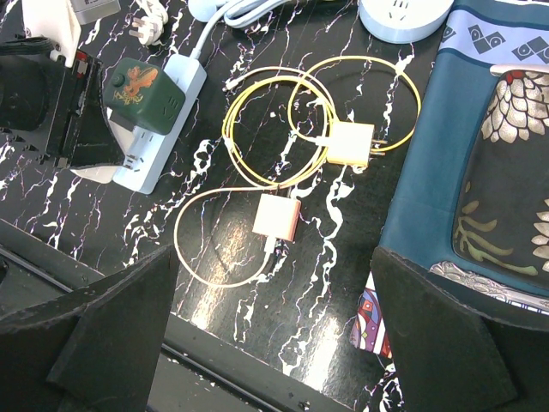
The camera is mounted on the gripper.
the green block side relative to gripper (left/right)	left
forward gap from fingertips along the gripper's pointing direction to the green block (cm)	22.6
